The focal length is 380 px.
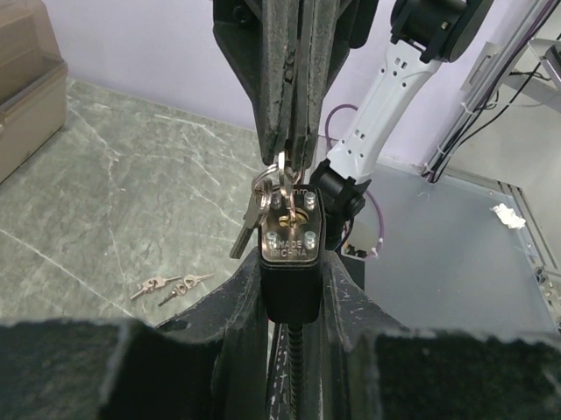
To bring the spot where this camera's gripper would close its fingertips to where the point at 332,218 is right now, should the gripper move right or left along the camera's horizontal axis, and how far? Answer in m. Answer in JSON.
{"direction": "right", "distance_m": 0.075}

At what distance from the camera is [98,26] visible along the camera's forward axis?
77.0cm

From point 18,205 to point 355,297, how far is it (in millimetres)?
620

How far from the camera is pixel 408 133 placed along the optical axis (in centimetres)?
84.1

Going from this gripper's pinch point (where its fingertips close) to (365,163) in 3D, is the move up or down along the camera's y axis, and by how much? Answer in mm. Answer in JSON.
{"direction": "up", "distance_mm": 84}

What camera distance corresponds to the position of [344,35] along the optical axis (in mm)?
142

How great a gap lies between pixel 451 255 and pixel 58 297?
0.642 m

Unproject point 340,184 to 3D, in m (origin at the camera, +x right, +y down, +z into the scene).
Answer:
(0.088, -0.038, 0.547)

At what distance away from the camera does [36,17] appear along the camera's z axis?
0.567 m

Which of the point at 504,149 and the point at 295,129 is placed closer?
the point at 295,129

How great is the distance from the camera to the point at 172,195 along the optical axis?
2.139 ft

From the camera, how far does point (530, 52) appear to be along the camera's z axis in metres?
0.678

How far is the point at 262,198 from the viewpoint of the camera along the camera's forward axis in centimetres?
11.7

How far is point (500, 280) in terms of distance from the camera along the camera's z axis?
0.691 m

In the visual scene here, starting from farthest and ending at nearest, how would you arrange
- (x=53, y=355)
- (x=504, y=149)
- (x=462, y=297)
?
(x=504, y=149), (x=462, y=297), (x=53, y=355)

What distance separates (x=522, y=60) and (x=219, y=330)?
84.3 cm

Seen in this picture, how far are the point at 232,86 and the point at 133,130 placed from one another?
22.0cm

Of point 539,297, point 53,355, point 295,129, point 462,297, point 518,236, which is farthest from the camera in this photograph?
point 518,236

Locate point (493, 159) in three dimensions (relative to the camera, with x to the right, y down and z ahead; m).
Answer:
(0.573, -0.135, 0.964)

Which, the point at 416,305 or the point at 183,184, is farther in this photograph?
the point at 183,184

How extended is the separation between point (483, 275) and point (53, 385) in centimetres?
78.1

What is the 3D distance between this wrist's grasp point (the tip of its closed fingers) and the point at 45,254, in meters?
0.497

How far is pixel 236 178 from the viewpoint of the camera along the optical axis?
71.6 centimetres

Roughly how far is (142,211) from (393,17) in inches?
17.92

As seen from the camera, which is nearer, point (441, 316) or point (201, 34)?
point (441, 316)

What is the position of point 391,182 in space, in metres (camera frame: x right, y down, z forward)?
(0.247, -0.061, 0.820)

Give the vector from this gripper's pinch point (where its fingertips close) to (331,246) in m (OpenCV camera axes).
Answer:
(0.080, 0.043, 0.486)
